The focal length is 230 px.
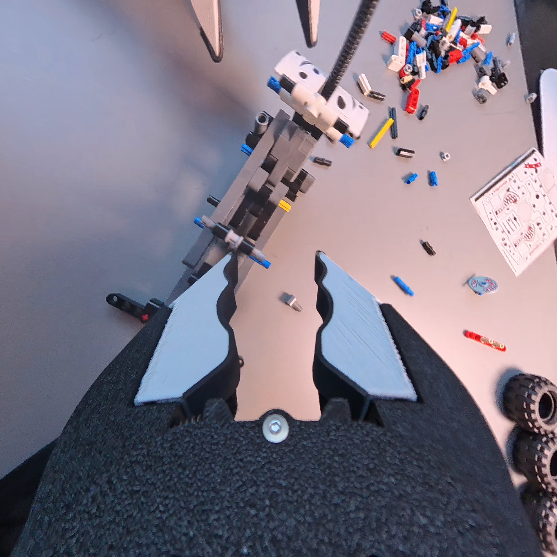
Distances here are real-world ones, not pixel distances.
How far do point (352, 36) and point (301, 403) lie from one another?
23.5 cm

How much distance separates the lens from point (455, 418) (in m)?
0.058

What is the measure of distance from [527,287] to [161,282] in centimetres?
39.3

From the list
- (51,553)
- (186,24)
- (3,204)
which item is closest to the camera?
(51,553)

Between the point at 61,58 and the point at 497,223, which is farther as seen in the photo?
the point at 497,223

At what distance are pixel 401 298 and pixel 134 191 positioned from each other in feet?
0.815

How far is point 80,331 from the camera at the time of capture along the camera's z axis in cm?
15.9

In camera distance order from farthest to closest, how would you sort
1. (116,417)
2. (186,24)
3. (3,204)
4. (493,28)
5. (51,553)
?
(493,28)
(186,24)
(3,204)
(116,417)
(51,553)

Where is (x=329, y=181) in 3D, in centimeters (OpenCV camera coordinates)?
(4.7, -9.0, 21.6)

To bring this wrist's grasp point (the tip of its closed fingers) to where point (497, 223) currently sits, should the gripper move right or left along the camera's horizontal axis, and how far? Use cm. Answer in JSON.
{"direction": "right", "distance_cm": 25.0}

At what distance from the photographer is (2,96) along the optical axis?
156 millimetres

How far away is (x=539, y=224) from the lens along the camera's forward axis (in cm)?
28.1

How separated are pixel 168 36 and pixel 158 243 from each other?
16.8 cm

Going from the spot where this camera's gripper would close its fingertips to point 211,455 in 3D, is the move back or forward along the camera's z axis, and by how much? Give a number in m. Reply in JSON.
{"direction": "back", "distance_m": 0.105}

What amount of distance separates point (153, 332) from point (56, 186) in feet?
0.521

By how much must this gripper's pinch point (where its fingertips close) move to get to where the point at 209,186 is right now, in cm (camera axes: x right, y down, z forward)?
(-5.5, -5.9, 3.5)

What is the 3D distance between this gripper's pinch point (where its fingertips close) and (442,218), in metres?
0.204

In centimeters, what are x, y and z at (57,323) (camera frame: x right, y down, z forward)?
(-14.8, 3.0, 15.6)

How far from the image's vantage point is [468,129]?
0.872 ft

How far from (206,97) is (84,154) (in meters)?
0.102

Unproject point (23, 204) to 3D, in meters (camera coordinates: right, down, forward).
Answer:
(-0.170, -0.049, 0.155)

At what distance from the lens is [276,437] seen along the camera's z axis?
0.052m

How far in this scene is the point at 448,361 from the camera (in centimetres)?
23.7

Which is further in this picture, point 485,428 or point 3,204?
point 3,204

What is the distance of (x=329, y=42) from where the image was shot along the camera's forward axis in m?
0.225

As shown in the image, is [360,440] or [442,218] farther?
[442,218]

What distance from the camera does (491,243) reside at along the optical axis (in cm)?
26.4
